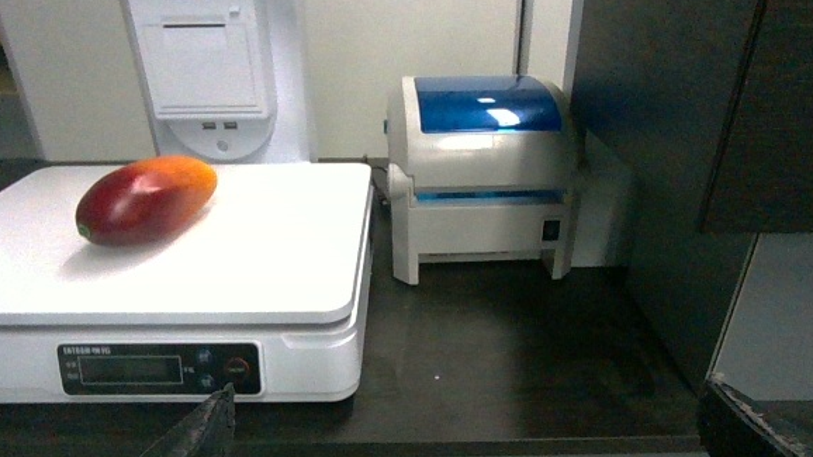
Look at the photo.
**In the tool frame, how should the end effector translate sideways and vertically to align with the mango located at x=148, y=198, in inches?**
To line the gripper up with the mango located at x=148, y=198 in its own frame, it should move 7.8 in to the left and 3.4 in down.

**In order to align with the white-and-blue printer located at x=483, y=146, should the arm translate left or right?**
Looks like right.

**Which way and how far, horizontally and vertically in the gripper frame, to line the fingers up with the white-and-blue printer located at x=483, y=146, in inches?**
It's 2.0 in to the right and 3.0 in down in the gripper's frame.

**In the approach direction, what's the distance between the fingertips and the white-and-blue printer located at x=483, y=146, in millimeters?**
404 mm or so.

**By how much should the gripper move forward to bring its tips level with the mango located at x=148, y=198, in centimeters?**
30.2 cm along the approach axis.

